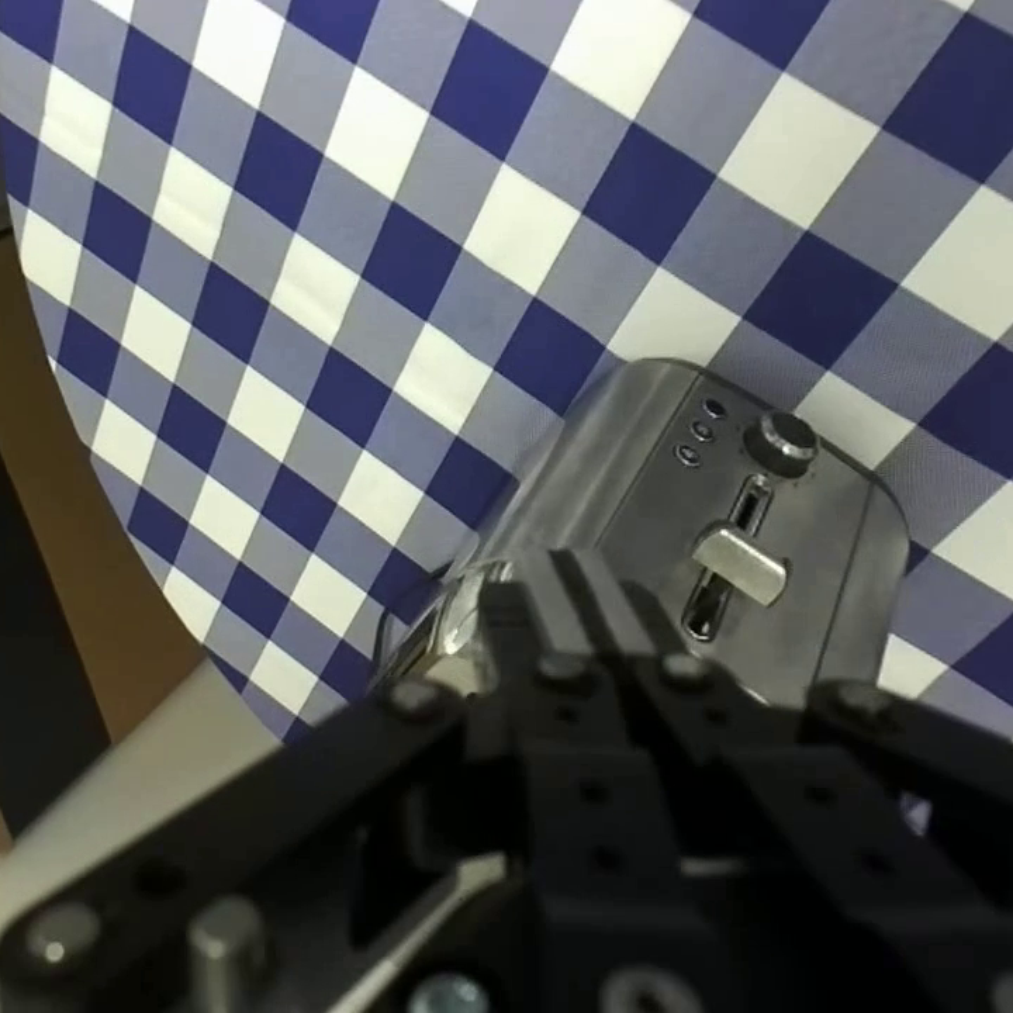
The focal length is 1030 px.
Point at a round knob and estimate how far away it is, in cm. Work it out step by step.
Pixel: (781, 438)
Edges: (753, 424), (811, 462)
Apparent size = sqrt((811 - 753)^2 + (462 - 424)^2) = 69 px
Physical size: about 2.6 cm
Distance from the camera = focal length * physical size / apparent size = 1030 * 2.6 / 69 = 38.8 cm
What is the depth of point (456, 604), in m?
0.372
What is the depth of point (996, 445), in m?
0.421
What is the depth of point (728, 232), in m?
0.433
